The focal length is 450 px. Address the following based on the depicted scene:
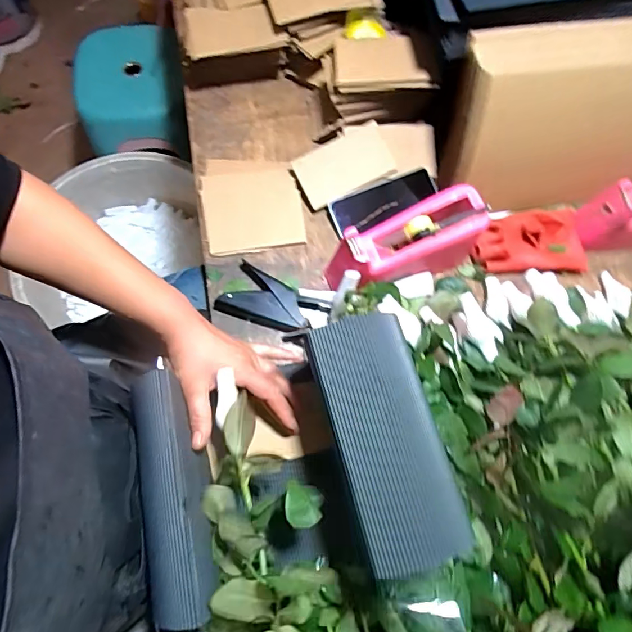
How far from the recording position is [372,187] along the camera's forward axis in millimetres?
661

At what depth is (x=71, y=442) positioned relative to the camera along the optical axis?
0.275 metres

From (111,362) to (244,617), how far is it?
29.9cm

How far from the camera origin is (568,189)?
0.670 m

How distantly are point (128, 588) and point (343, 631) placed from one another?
0.234 meters

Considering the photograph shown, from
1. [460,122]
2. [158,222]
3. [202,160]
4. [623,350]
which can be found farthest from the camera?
[158,222]

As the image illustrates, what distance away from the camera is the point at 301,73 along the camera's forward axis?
0.697 metres

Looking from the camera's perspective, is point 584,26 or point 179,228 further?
point 179,228

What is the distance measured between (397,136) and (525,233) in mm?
235

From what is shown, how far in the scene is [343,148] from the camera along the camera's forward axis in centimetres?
65.4

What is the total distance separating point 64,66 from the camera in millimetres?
1701

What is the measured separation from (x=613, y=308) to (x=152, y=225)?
113.9cm

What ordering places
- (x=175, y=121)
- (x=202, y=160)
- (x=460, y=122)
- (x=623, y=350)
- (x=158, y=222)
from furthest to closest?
1. (x=158, y=222)
2. (x=175, y=121)
3. (x=202, y=160)
4. (x=460, y=122)
5. (x=623, y=350)

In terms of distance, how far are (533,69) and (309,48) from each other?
0.319 metres

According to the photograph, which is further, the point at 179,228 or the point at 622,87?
the point at 179,228

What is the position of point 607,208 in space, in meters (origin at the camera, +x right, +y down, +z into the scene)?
(0.388, -0.144, 0.597)

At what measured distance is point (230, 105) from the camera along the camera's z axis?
707mm

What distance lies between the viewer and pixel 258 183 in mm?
676

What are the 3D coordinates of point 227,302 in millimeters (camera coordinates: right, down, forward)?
(-118, -18, 597)

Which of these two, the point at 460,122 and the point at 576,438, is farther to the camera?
the point at 460,122

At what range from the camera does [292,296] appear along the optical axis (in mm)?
607

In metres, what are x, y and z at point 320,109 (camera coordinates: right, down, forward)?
(0.007, -0.328, 0.707)

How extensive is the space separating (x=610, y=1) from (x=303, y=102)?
0.411 meters
